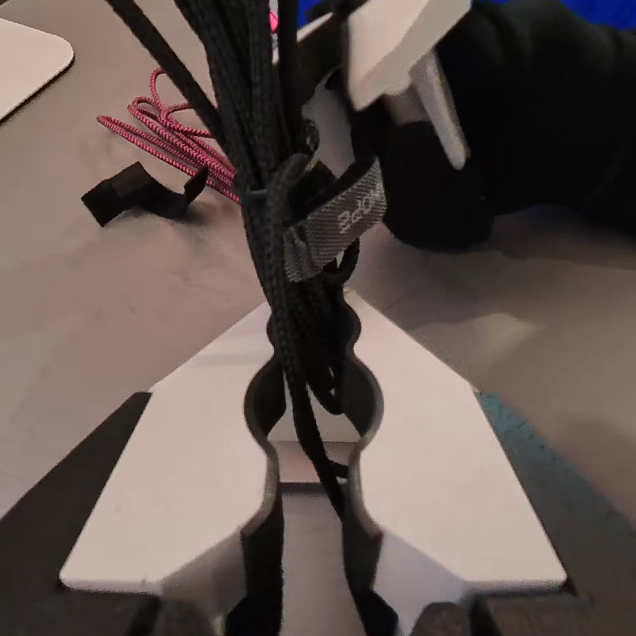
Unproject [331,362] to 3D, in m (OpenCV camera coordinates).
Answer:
(0.004, 0.012, 0.127)

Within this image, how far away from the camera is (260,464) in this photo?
7.8cm

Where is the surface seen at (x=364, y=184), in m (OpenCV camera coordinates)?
(0.010, -0.029, 0.113)

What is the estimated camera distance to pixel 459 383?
0.315 ft

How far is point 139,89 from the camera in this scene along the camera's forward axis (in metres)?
0.363

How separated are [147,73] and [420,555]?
0.398 meters

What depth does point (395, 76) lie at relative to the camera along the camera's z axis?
12.5cm

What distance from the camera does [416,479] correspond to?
75mm

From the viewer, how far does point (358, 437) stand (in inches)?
8.80

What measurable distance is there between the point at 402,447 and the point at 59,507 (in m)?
0.053

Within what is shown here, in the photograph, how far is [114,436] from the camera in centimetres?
8.4

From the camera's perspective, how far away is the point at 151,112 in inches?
13.13

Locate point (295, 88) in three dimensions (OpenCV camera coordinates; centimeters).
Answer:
(-0.4, -4.5, 10.0)

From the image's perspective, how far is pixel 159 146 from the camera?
1.088 feet

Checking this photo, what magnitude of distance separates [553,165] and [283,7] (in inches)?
8.37
